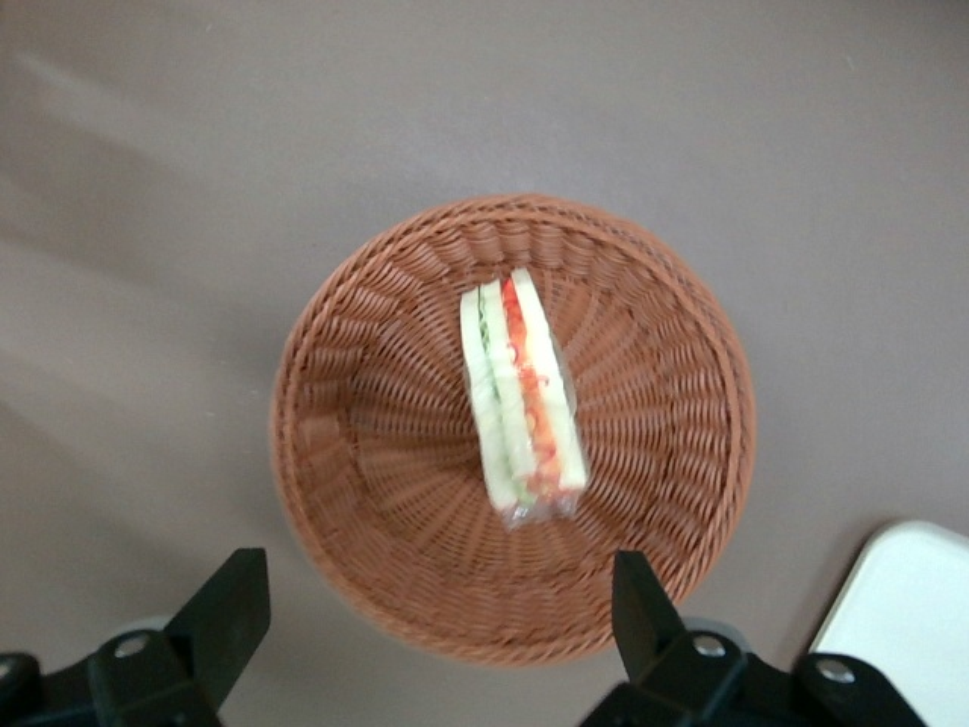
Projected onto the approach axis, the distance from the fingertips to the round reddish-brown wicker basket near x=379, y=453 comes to 9.2 in.
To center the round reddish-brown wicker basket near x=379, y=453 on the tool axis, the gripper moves 2.4 in to the left and 1.7 in down.
